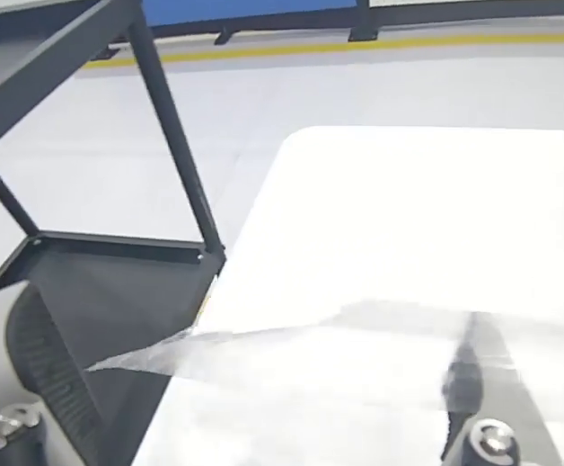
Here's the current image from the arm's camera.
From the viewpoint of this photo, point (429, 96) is 1769 millimeters away.
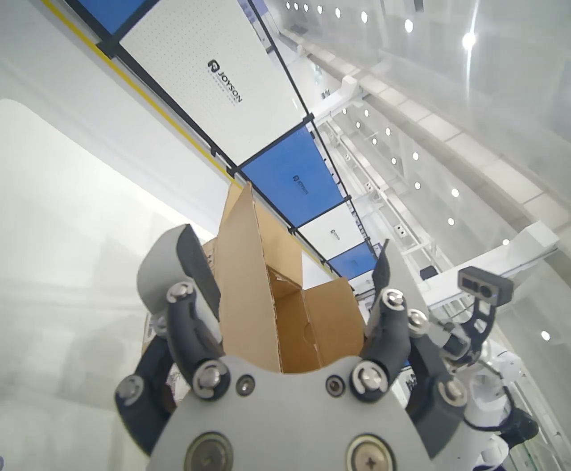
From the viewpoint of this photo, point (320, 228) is 3846 millimeters away.
